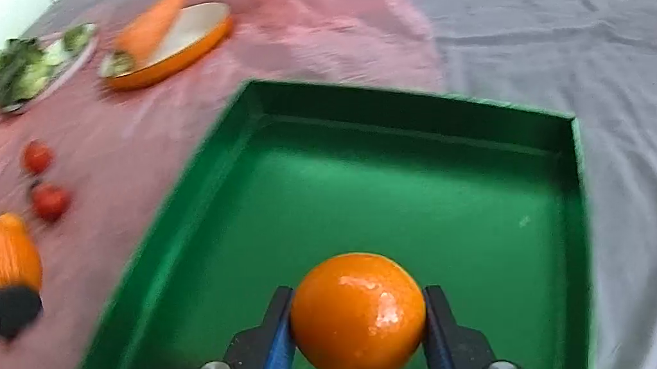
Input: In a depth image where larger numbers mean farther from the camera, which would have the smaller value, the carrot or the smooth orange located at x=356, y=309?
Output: the smooth orange
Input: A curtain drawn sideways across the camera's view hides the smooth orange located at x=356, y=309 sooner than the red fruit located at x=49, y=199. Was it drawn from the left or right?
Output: right
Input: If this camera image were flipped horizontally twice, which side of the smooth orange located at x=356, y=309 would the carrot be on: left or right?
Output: left
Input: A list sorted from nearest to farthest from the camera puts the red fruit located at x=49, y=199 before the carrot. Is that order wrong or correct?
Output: correct
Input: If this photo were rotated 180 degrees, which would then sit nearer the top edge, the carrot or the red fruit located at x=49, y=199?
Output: the red fruit
